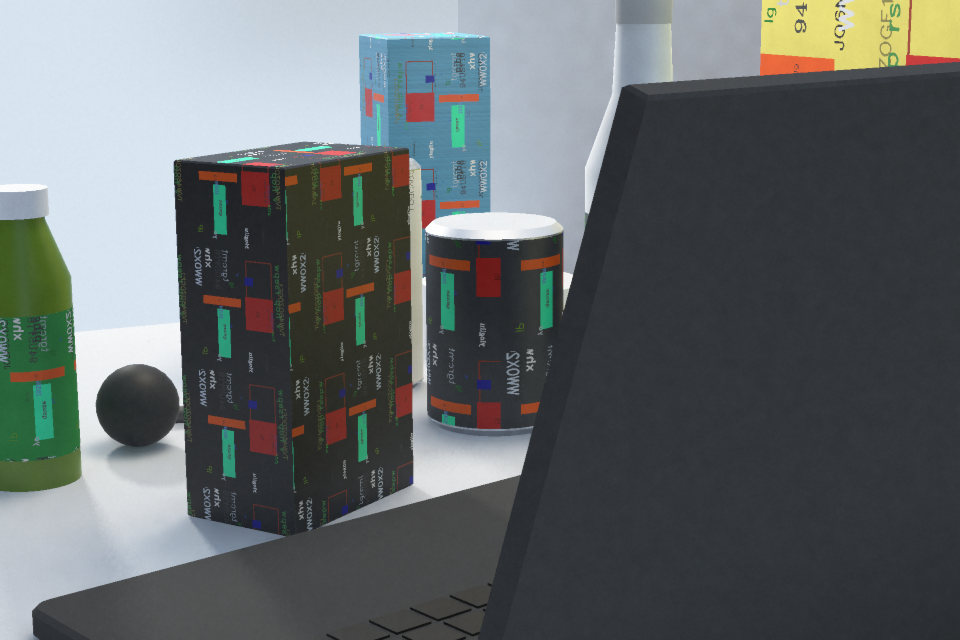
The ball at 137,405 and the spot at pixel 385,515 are 19.0 centimeters apart.
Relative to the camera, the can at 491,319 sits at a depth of 89.3 centimeters.
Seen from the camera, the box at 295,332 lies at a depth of 73.3 centimeters.
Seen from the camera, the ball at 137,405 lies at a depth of 87.1 centimeters.
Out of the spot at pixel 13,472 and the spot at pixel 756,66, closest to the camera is the spot at pixel 13,472.
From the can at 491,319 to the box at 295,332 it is 18.1 centimeters.
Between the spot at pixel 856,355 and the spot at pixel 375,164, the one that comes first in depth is the spot at pixel 856,355.
